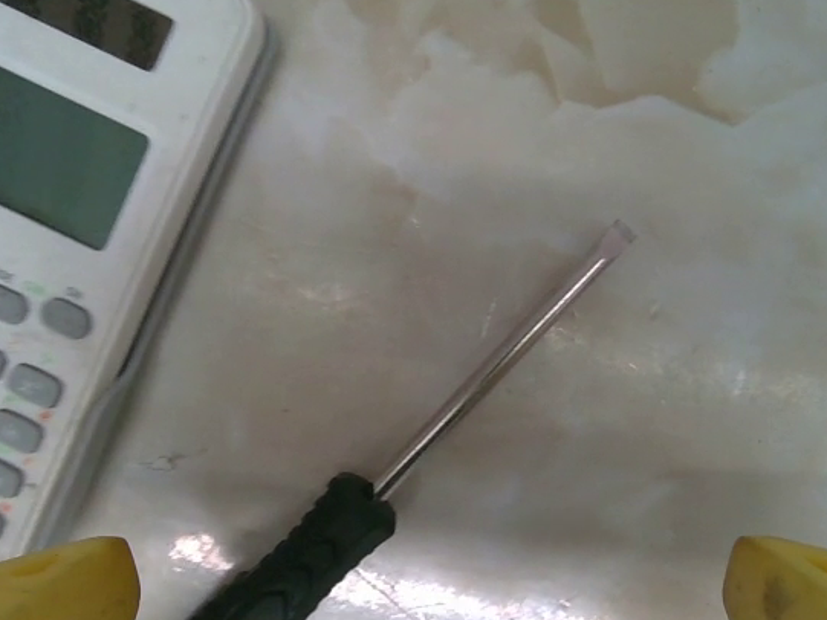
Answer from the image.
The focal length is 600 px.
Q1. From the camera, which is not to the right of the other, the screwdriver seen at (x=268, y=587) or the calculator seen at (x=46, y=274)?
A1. The calculator

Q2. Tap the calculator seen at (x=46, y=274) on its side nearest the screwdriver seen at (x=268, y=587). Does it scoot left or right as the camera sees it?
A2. Left

